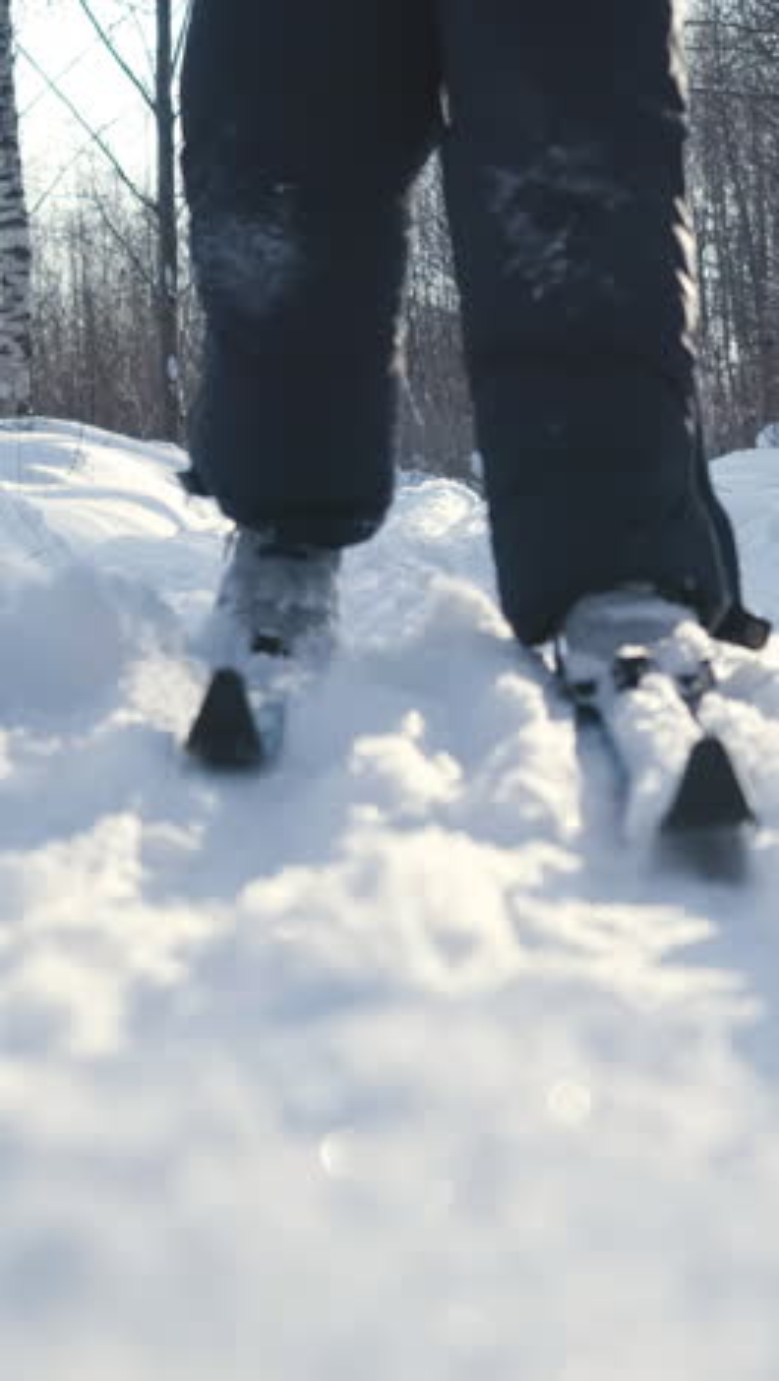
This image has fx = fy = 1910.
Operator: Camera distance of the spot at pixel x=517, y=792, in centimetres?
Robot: 132.3cm.
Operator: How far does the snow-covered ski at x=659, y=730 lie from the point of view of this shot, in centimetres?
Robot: 134.4cm.
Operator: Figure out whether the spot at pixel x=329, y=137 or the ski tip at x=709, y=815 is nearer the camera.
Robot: The ski tip at x=709, y=815.
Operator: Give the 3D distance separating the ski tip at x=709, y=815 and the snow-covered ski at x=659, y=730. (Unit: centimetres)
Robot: 9.8cm.
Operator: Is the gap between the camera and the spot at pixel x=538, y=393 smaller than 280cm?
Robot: Yes.
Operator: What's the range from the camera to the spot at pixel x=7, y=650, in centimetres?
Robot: 155.6cm.
